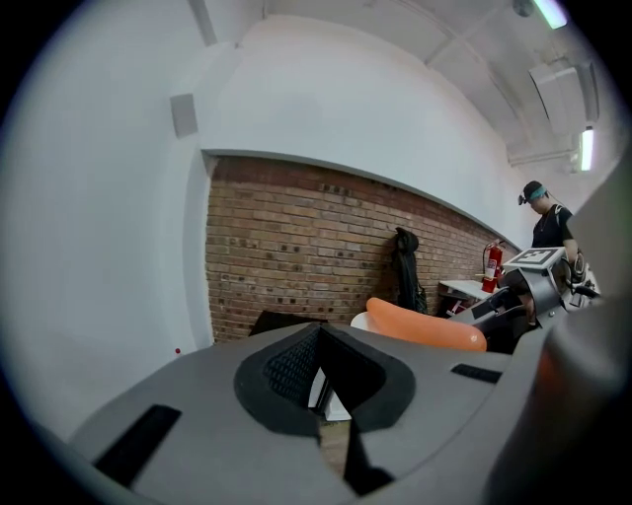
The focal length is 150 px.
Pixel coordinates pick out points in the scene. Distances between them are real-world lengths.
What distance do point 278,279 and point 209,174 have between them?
79.6 centimetres

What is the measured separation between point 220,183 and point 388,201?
44.39 inches

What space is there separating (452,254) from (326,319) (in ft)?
4.57

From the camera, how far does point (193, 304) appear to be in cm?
71.5

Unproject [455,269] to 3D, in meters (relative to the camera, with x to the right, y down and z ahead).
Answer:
(1.466, 0.210, 1.256)

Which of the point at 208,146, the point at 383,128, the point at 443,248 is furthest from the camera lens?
the point at 443,248

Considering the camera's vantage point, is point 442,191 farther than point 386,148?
Yes

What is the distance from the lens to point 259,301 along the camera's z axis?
91.9cm

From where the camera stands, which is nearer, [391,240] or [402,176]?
[402,176]

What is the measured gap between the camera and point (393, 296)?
3.666ft

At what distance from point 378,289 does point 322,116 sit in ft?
3.99

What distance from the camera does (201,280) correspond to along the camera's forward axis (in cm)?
80.6

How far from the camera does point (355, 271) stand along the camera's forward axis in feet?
3.34

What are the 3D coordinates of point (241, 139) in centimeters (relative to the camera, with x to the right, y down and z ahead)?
(-40.6, -58.7, 63.1)

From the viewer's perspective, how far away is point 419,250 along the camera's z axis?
1.11 meters

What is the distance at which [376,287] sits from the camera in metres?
1.07

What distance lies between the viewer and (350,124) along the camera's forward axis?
28.34 inches
